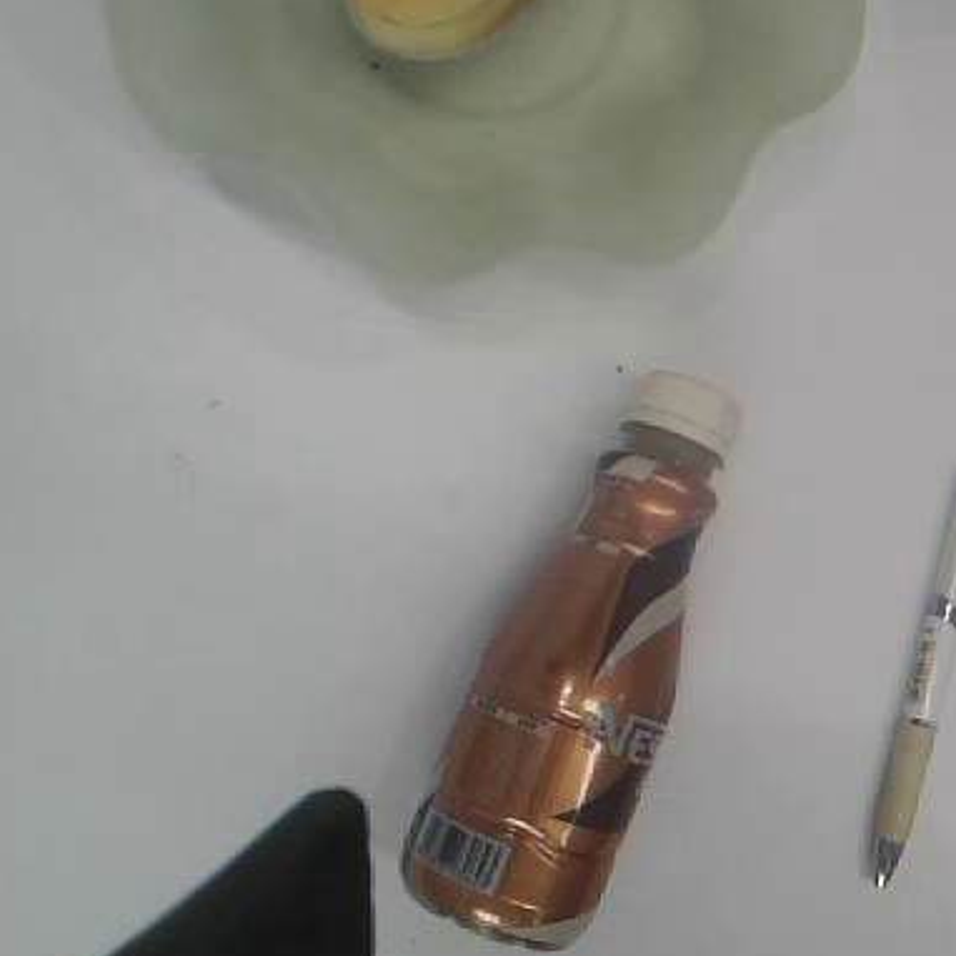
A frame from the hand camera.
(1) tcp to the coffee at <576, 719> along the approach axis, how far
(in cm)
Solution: About 19.2 cm along the axis.
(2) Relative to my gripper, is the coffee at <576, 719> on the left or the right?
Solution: left
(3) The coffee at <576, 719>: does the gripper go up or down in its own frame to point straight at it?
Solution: The gripper should go down.
